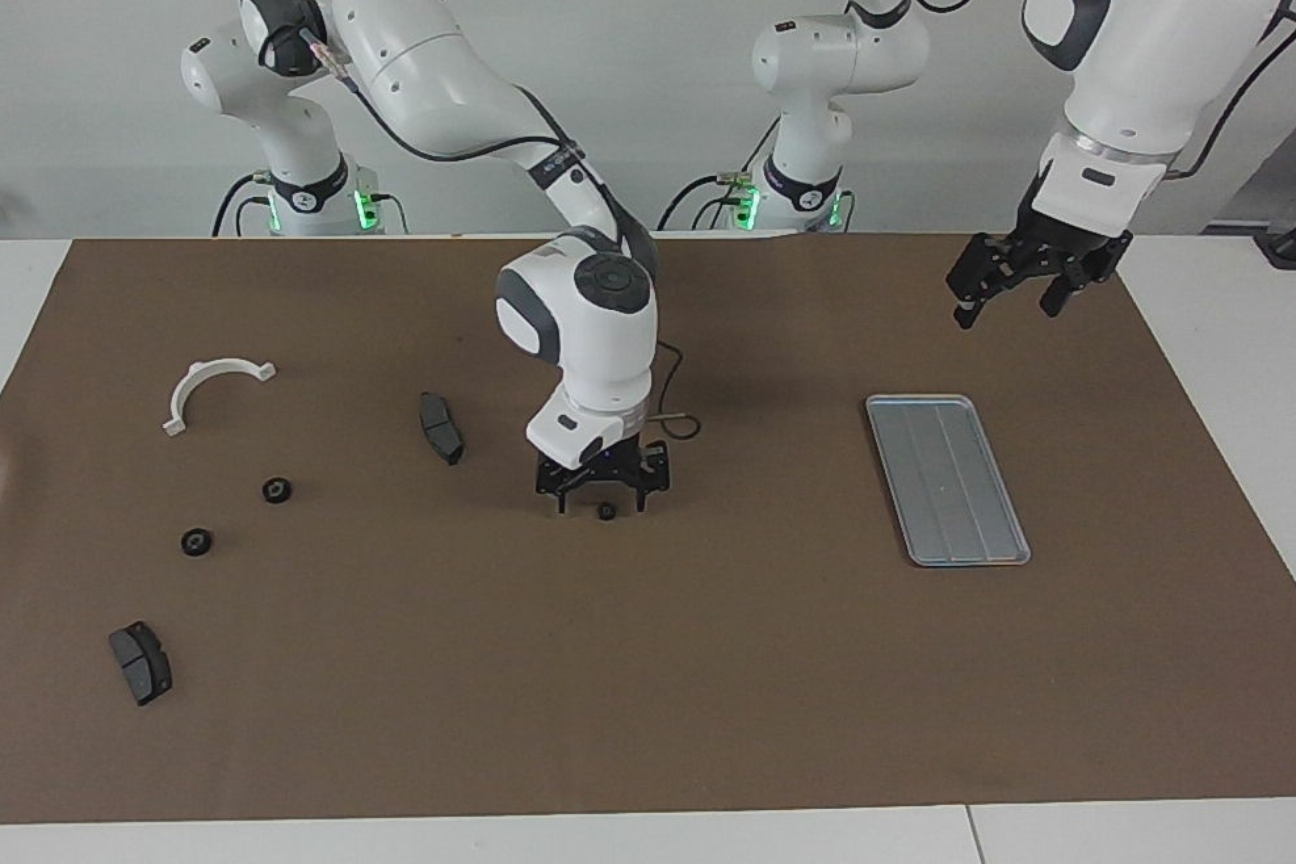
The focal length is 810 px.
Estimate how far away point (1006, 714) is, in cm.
84.3
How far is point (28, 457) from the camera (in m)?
0.99
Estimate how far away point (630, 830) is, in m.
0.77
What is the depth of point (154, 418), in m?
1.04
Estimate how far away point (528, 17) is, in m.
1.61
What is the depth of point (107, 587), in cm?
90.5
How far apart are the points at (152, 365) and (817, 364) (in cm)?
90.3
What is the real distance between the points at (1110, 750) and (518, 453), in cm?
71.0
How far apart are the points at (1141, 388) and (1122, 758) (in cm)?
51.9
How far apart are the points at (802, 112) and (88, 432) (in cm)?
107.2
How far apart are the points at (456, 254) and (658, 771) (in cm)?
76.9
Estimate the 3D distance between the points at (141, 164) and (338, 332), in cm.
106.3
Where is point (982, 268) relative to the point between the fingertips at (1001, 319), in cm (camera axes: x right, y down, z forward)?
-6.1, -3.7, -8.3
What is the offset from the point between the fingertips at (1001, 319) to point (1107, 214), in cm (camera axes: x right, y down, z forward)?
-3.0, -5.8, -19.6
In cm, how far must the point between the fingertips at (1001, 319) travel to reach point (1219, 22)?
31.2
